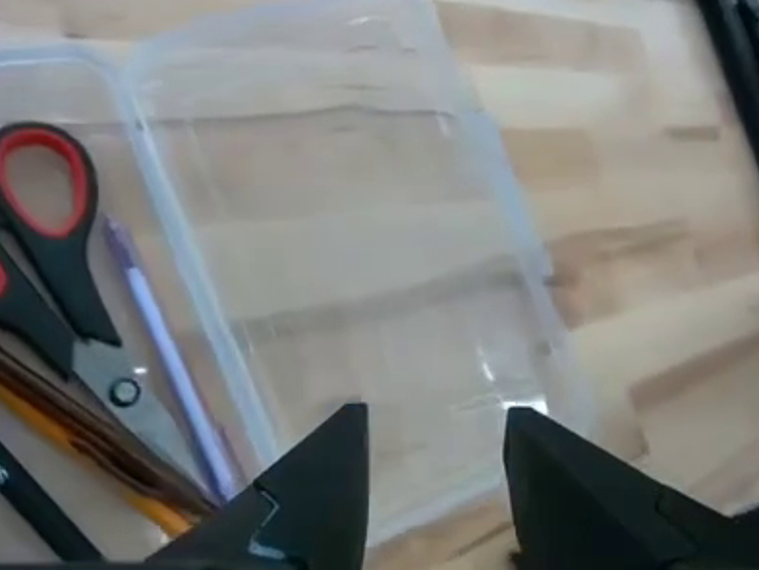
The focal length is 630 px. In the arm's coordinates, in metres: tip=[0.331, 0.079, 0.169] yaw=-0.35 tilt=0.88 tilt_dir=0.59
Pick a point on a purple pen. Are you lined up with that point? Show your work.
Purple pen: at (211, 445)
Where the gripper would land if lowered vertically: (163, 485)
Offset right in the picture ≈ 0.019 m
Offset up in the picture ≈ 0.016 m
Picture right, in the arm's axes = (cos(yaw), sin(yaw)) = (cos(-0.35), sin(-0.35)) = (0.939, -0.343)
Picture up, in the arm's axes = (-sin(yaw), cos(yaw)) = (0.343, 0.939)
Move = offset right * picture right + offset up * picture up = 0.019 * (0.939, -0.343) + 0.016 * (0.343, 0.939) = (0.023, 0.009) m
Target = tip + move = (0.331, 0.079) + (0.023, 0.009) = (0.354, 0.088) m
Length of the move = sqrt(0.023^2 + 0.009^2) = 0.025 m
Lined up (within 0.02 m)? 0.025 >= 0.02, so no
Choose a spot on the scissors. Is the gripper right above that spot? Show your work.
Scissors: at (78, 344)
Where the gripper would land if lowered vertically: (163, 485)
Offset right in the picture ≈ -0.036 m
Offset up in the picture ≈ 0.049 m
Picture right, in the arm's axes = (cos(yaw), sin(yaw)) = (cos(-0.35), sin(-0.35)) = (0.939, -0.343)
Picture up, in the arm's axes = (-sin(yaw), cos(yaw)) = (0.343, 0.939)
Move = offset right * picture right + offset up * picture up = -0.036 * (0.939, -0.343) + 0.049 * (0.343, 0.939) = (-0.017, 0.058) m
Target = tip + move = (0.331, 0.079) + (-0.017, 0.058) = (0.314, 0.137) m
Length of the move = sqrt((-0.017)^2 + 0.058^2) = 0.060 m
Lined up (within 0.02 m)? 0.060 >= 0.02, so no
